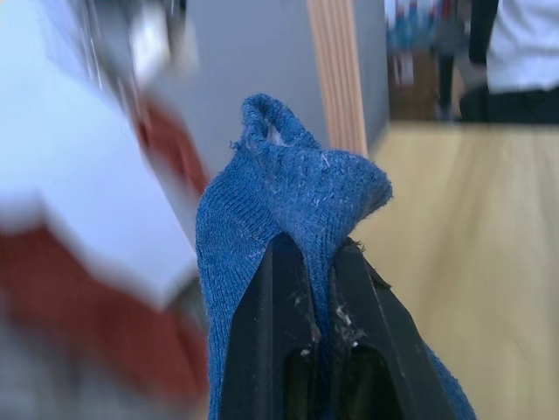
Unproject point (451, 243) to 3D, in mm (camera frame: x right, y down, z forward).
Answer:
(154, 31, 299)

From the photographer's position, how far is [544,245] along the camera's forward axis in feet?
0.90

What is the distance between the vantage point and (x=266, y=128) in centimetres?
11.5

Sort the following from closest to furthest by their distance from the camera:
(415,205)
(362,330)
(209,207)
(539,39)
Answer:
(362,330)
(209,207)
(415,205)
(539,39)

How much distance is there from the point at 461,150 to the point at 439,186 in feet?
0.28

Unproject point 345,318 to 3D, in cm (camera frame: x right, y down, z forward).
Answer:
(1.2, 1.9, 6.0)

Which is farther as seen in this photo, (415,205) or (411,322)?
(415,205)

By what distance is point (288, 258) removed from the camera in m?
0.07

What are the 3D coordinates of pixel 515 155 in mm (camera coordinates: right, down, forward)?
(272, -60, 382)

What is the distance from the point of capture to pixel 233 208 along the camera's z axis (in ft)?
0.37

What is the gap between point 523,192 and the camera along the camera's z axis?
330 mm

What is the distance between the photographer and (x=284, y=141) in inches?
4.46

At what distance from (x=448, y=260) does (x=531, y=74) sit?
873 millimetres

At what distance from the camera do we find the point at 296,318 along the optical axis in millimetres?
61

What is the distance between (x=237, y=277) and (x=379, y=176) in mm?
50

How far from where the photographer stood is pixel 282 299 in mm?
63

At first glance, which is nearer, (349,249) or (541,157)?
(349,249)

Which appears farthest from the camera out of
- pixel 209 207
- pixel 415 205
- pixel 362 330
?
pixel 415 205

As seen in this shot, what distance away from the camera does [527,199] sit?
32.1 cm

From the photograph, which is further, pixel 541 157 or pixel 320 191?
pixel 541 157

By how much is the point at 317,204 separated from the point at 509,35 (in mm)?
1093

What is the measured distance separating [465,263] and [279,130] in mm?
236

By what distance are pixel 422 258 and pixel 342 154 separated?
24.5 cm
